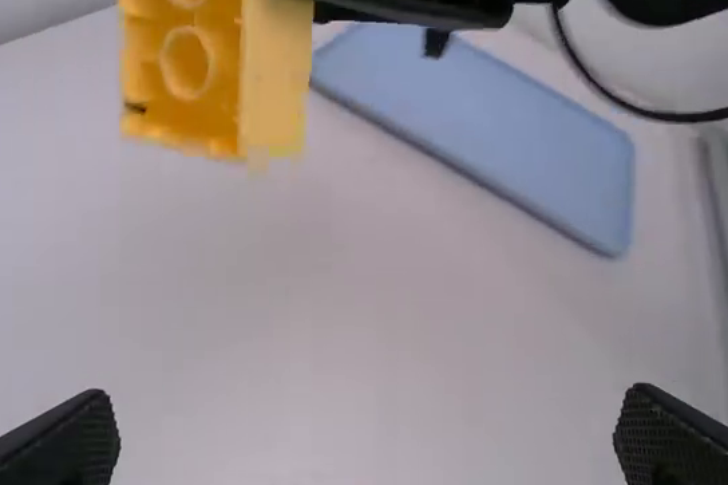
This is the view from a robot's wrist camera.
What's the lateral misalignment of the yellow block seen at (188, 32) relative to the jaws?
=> left by 3.1 centimeters
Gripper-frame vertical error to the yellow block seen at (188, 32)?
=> up by 6.3 centimeters
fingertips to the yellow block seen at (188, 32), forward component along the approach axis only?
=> about 2.6 centimeters
